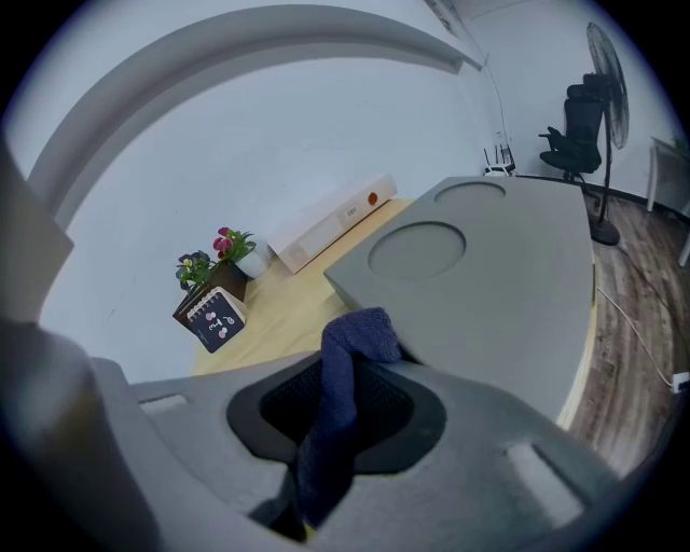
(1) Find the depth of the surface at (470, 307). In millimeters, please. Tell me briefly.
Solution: About 70 mm from the camera.
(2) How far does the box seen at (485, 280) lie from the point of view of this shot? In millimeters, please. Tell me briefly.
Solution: The depth is 74 mm.
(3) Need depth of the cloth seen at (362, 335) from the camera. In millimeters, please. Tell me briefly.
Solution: 96 mm.
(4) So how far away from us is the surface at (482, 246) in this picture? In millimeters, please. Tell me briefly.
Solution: It's 91 mm away.
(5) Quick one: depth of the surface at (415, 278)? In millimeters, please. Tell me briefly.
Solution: The surface at (415, 278) sits about 103 mm away.
